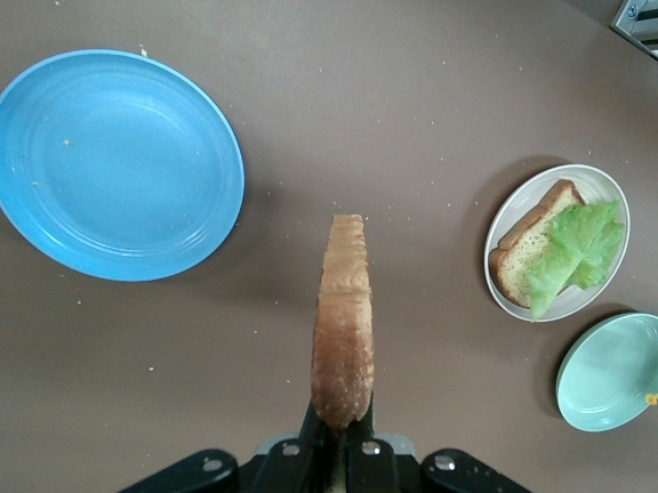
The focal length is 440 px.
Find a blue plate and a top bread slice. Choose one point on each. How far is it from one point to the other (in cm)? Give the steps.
Blue plate: at (122, 167), depth ≈ 38.6 cm
Top bread slice: at (523, 244), depth ≈ 50.4 cm
Offset across the image ≈ 39.9 cm
Depth offset = 50.4 - 38.6 = 11.8 cm
Total distance = √(offset across the image² + depth offset²) = √(39.9² + 11.8²) = 41.6 cm
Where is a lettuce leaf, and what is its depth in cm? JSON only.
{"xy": [585, 236], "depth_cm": 49.8}
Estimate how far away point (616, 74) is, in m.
0.49
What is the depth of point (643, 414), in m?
0.71
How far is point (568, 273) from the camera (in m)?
0.49
